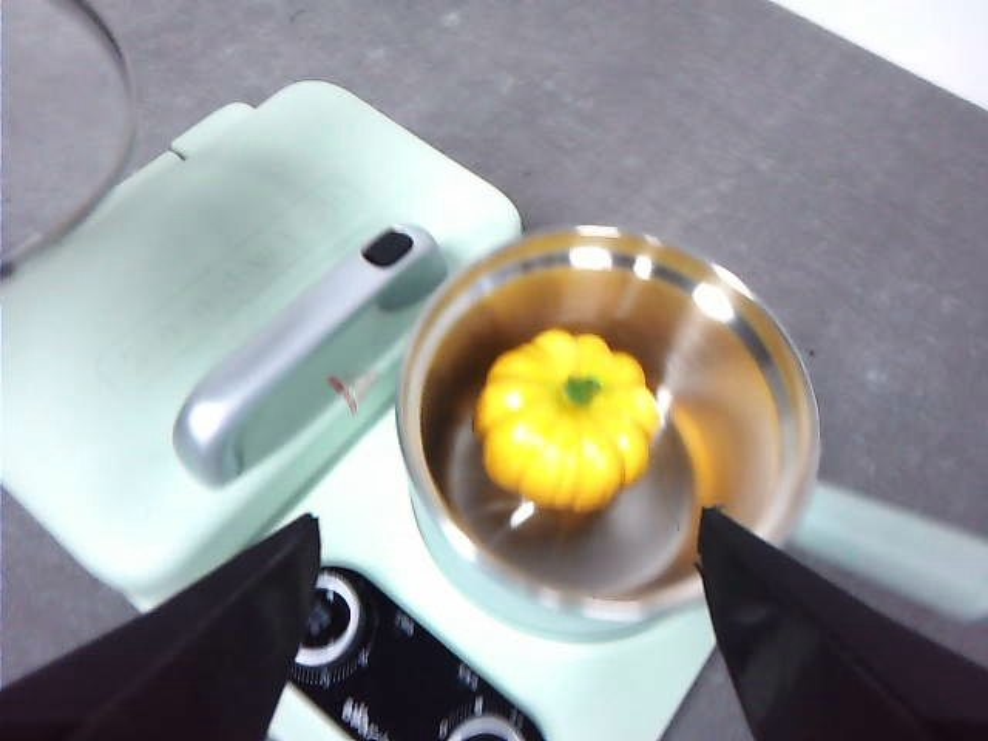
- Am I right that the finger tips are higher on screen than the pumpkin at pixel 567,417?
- no
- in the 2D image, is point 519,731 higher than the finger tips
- no
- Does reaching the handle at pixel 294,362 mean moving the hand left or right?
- left
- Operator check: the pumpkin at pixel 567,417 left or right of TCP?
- right
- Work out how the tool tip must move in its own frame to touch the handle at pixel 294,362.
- left by 8.4 centimetres, down by 2.5 centimetres, forward by 15.3 centimetres
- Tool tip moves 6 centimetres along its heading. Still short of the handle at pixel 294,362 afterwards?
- yes
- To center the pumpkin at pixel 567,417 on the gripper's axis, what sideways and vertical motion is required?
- right by 2.5 centimetres, down by 5.3 centimetres
